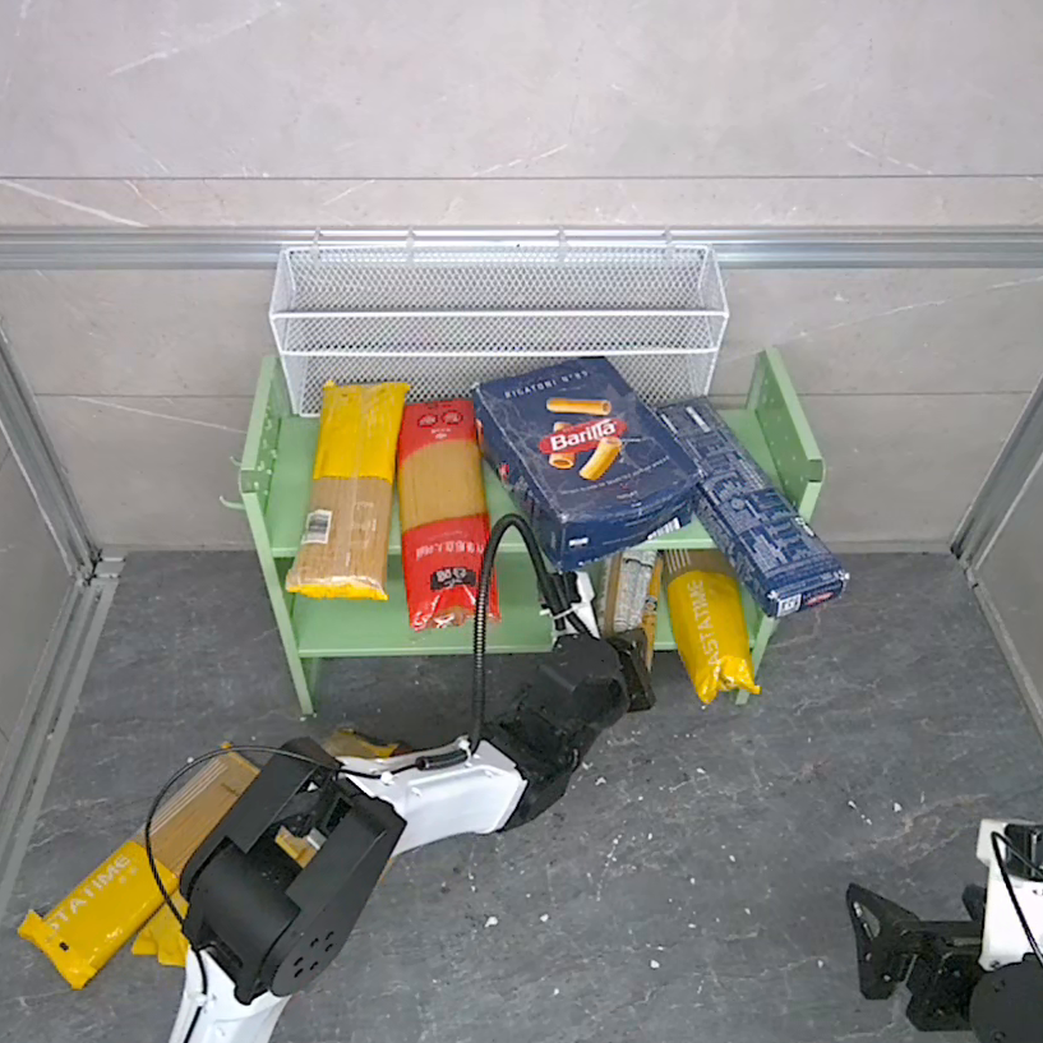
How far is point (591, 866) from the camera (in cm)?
95.2
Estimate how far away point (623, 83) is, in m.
0.828
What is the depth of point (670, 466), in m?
0.824
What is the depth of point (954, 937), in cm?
58.1
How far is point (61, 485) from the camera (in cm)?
116.1
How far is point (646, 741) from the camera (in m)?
1.048
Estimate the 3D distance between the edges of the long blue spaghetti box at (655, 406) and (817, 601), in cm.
26.3
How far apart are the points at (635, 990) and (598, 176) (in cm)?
77.1
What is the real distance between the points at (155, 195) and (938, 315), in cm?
82.4
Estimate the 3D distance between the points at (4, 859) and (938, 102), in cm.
117.3
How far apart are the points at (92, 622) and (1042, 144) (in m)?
1.159
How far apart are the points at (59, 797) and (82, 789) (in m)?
0.026
